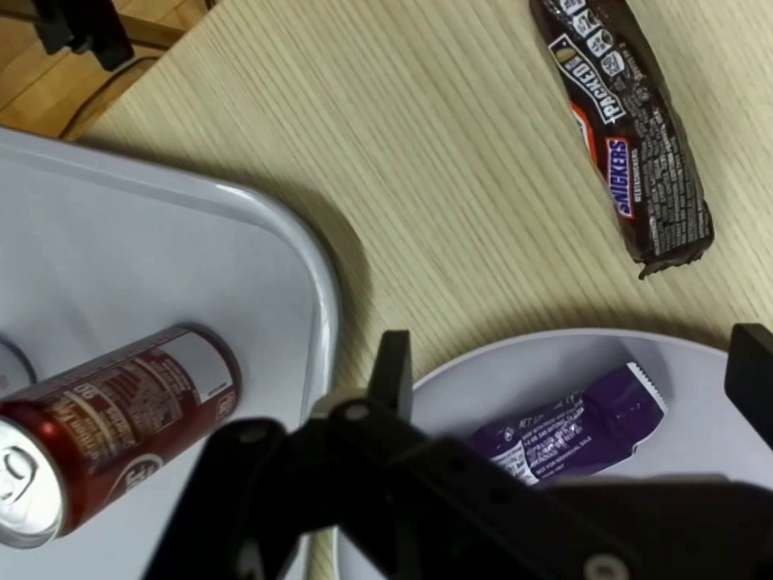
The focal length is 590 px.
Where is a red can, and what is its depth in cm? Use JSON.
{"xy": [58, 445], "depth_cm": 21.0}
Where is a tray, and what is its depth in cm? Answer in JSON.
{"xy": [105, 246], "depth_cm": 30.7}
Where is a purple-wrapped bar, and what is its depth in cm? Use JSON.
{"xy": [580, 433], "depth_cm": 23.1}
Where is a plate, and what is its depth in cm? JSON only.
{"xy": [523, 371], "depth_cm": 25.9}
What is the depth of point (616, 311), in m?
0.25
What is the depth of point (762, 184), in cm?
22.3
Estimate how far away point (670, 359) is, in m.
0.24
